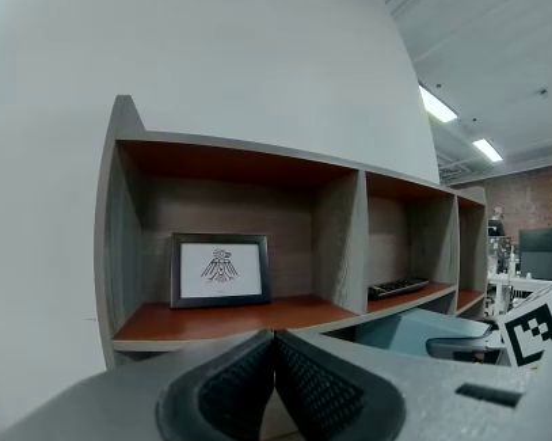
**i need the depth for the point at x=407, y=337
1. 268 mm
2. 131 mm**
1

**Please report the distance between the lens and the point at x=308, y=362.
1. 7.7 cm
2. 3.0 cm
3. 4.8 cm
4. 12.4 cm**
1

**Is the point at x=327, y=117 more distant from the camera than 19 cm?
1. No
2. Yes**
2

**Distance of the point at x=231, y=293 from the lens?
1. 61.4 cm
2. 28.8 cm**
2

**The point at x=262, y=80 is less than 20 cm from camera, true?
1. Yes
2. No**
2

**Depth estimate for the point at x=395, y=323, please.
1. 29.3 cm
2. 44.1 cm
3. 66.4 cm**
1

